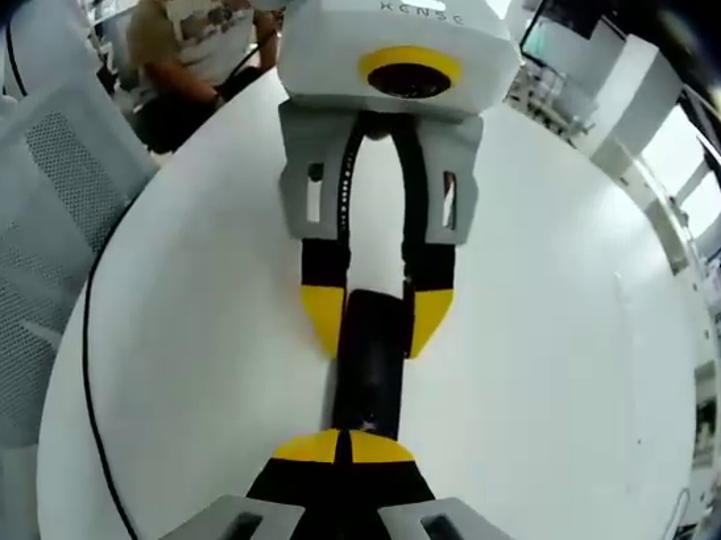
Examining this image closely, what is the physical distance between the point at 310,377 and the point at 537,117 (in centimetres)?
295.0

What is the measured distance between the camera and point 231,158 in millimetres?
228

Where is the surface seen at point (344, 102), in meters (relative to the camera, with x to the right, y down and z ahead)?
(-0.005, -0.066, 0.095)

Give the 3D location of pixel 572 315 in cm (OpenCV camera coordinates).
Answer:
(21.8, 4.0, 22.1)

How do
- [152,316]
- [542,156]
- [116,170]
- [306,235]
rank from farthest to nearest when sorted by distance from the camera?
1. [542,156]
2. [116,170]
3. [152,316]
4. [306,235]

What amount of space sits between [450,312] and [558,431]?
0.482 feet

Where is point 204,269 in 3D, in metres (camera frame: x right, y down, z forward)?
(-0.105, -0.002, 0.168)

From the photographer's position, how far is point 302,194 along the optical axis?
0.385 feet

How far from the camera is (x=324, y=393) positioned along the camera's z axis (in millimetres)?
147

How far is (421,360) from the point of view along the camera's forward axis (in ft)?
0.552

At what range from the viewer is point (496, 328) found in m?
0.192

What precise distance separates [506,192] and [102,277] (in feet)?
1.341

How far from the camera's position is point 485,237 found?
23.8 cm

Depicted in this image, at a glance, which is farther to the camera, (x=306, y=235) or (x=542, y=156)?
(x=542, y=156)

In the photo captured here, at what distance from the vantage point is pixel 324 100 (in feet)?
0.307

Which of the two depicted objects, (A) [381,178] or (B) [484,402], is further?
(A) [381,178]

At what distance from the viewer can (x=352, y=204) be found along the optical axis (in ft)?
0.726

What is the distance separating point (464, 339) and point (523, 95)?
277.4 cm

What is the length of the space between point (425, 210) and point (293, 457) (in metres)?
0.113

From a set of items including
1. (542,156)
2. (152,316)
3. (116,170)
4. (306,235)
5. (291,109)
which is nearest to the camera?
(291,109)

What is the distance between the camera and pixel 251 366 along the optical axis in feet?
0.474

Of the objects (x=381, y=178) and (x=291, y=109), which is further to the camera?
(x=381, y=178)

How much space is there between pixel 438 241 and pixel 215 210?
168 millimetres
